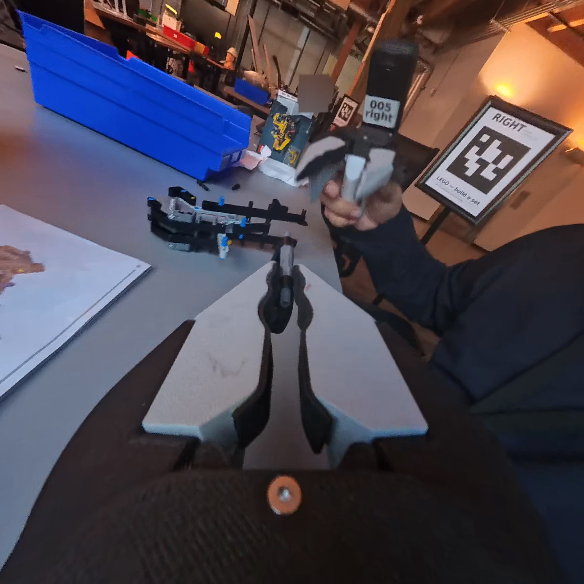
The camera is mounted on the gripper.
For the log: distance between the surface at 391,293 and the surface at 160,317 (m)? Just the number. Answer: 0.390
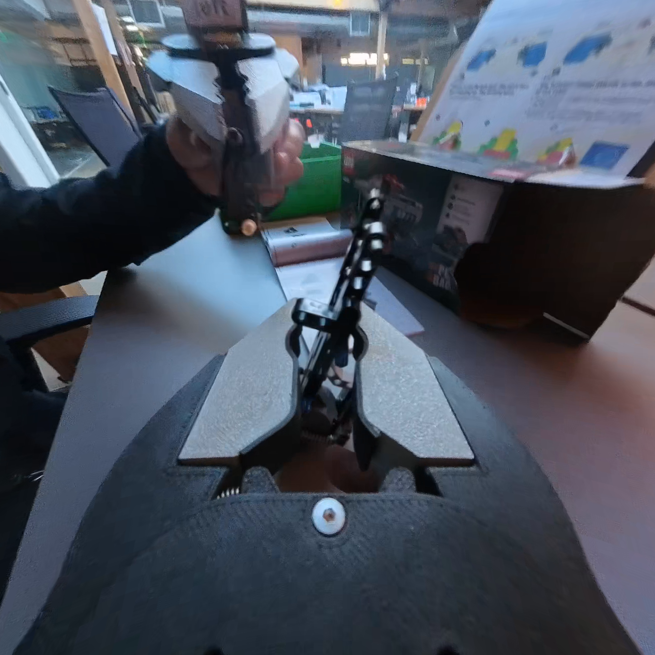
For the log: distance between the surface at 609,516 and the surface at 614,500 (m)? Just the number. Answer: 0.012
